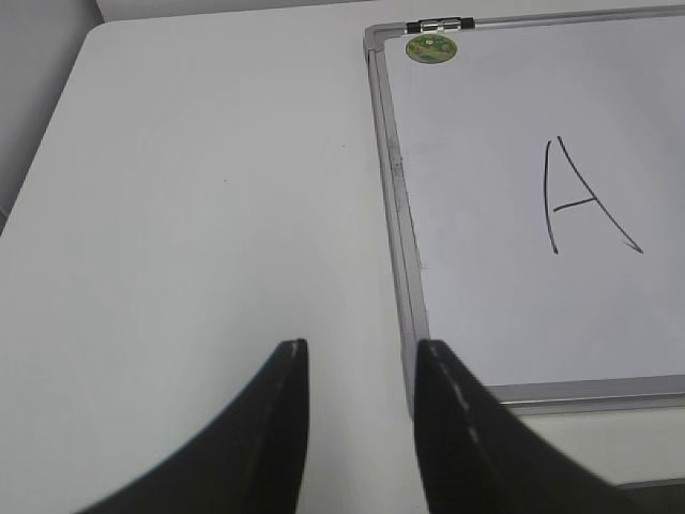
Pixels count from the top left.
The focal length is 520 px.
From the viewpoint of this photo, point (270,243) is 44 cm away.
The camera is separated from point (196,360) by 38 cm.
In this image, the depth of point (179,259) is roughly 43 cm.
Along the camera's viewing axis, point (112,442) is 34 cm out.
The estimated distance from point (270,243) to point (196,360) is 11 cm.
